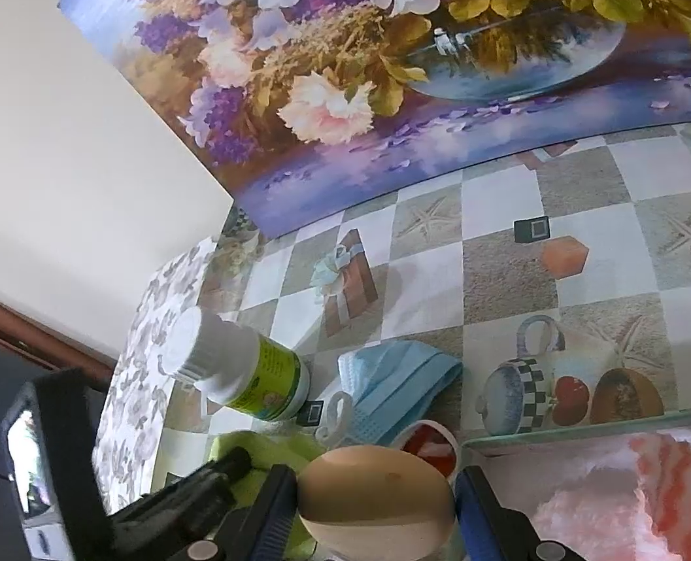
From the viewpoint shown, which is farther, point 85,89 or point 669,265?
point 85,89

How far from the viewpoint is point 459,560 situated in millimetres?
143

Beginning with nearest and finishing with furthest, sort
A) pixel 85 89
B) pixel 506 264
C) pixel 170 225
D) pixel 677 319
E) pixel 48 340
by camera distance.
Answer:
pixel 677 319
pixel 506 264
pixel 85 89
pixel 170 225
pixel 48 340

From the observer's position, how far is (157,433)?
410 millimetres

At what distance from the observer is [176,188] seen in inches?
21.34

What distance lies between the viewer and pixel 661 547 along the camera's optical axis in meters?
0.077

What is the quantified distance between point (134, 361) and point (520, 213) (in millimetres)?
571

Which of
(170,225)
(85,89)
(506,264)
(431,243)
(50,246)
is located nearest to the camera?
(506,264)

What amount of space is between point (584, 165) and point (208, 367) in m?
0.289

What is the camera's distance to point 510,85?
10.00 inches

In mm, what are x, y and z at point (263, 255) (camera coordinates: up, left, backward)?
(29, 92, -445)

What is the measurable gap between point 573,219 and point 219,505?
0.846ft

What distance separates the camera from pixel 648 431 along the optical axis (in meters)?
0.125

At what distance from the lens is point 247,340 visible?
0.258 metres

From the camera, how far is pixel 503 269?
0.242m

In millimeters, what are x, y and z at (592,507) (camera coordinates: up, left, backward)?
(-86, -100, -119)

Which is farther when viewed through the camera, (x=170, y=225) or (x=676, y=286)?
(x=170, y=225)

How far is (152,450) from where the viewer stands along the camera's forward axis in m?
0.401

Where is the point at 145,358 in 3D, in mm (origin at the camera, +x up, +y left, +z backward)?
(-101, 296, -532)

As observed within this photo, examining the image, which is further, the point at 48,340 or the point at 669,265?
the point at 48,340

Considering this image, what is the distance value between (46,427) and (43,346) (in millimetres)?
1453

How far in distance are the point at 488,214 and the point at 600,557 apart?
229 mm

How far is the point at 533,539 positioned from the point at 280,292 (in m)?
0.337
